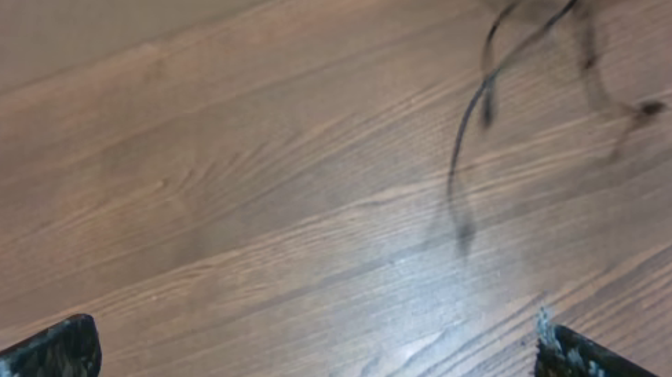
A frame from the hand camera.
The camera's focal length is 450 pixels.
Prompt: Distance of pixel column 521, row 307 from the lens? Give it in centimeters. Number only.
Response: 44.3

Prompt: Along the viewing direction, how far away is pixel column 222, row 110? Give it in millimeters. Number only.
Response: 594

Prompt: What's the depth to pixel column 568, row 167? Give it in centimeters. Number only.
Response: 50.6

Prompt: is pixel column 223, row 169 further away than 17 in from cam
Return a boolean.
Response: true

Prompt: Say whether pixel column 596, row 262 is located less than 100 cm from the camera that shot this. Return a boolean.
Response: true

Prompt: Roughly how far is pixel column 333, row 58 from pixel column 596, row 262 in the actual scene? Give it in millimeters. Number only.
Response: 401

